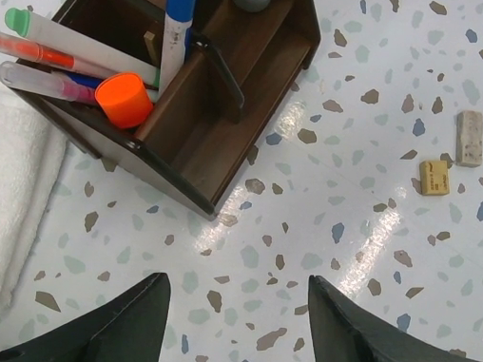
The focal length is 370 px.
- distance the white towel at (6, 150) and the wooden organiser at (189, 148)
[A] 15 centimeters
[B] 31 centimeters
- A
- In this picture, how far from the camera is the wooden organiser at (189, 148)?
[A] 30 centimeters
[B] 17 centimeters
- A
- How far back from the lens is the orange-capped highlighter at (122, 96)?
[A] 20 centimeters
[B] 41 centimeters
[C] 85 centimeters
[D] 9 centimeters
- A
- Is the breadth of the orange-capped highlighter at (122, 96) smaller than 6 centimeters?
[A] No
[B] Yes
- B
